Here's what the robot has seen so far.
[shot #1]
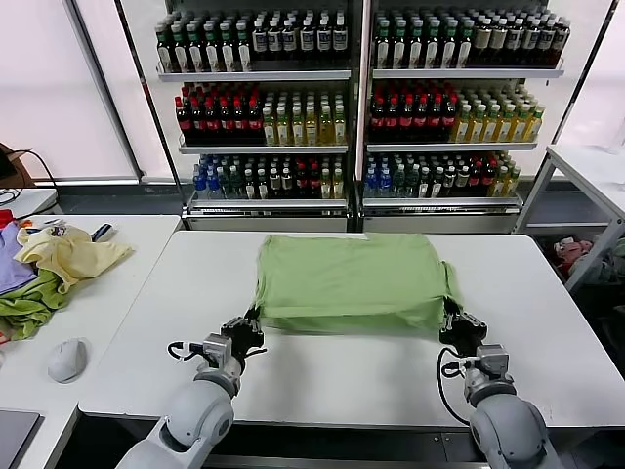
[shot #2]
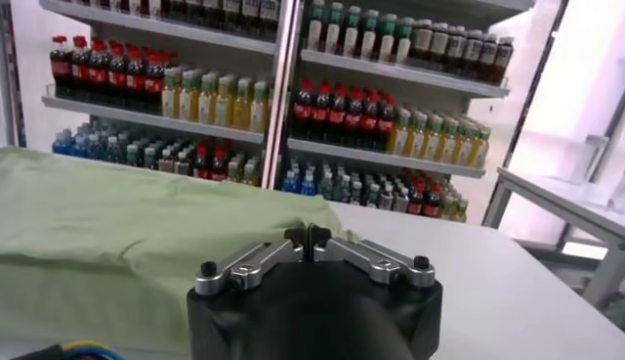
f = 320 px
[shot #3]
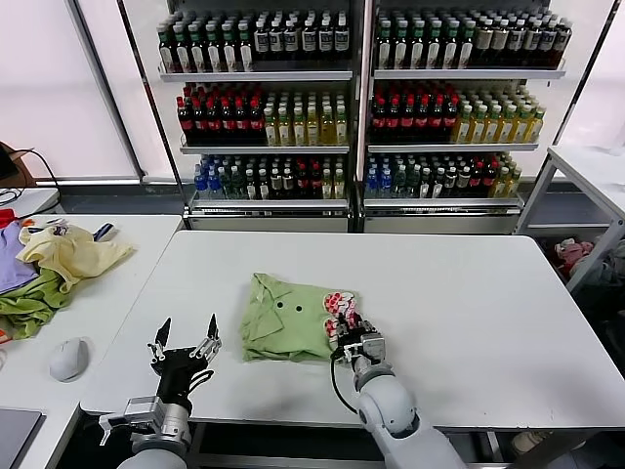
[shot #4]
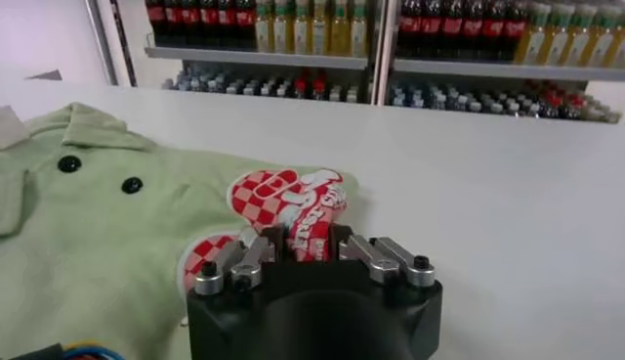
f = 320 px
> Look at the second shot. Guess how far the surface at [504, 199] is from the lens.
4.2ft from the camera.
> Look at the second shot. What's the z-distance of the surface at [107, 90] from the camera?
The surface at [107, 90] sits about 4.3ft away.
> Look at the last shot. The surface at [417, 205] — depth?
0.9ft, roughly.
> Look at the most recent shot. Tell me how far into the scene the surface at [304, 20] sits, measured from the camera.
Somewhere near 4.0ft.
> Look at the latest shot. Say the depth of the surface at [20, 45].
The depth is 6.7ft.
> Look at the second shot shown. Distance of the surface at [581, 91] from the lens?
The depth is 6.3ft.
